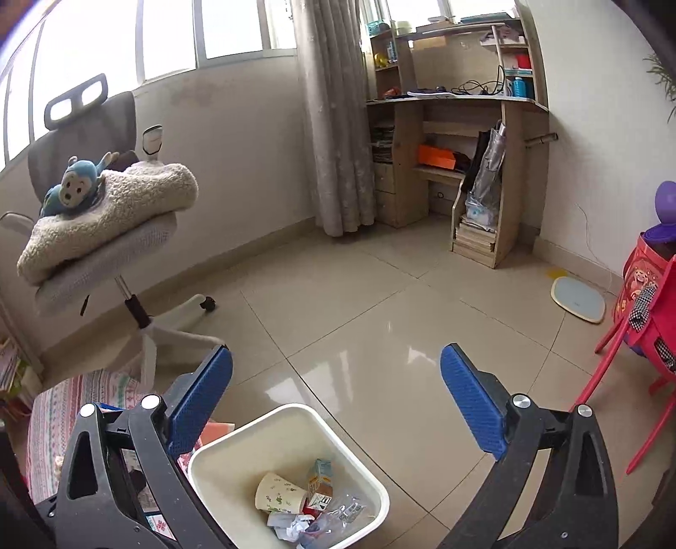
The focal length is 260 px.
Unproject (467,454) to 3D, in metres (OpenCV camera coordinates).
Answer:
(0.296, 0.407, 0.439)

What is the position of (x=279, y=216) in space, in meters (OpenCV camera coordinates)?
(-0.322, -0.330, 1.391)

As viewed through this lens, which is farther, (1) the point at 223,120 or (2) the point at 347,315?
(1) the point at 223,120

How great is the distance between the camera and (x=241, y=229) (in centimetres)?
129.8

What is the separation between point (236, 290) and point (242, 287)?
0.029 metres

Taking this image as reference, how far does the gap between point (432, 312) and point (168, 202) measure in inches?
33.63

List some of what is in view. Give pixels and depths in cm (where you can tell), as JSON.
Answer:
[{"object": "bin", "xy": [292, 408], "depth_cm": 34.2}, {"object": "office chair", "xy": [106, 262]}, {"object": "paper cup", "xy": [279, 496], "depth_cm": 32.3}, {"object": "small carton", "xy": [319, 486], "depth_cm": 35.9}]

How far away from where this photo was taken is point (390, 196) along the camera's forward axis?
134.5cm

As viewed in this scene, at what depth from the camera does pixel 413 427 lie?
53.1 cm

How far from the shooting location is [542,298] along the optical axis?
78.2 centimetres

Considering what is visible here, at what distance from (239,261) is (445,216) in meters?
1.255

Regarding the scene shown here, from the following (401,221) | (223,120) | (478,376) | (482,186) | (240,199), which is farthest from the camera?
(401,221)

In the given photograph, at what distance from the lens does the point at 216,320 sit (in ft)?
3.145

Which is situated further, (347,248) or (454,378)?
(347,248)

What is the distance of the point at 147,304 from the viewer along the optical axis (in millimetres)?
1100

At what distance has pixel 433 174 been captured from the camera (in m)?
1.225

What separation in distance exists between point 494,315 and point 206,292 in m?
1.231

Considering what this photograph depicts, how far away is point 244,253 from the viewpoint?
4.395ft
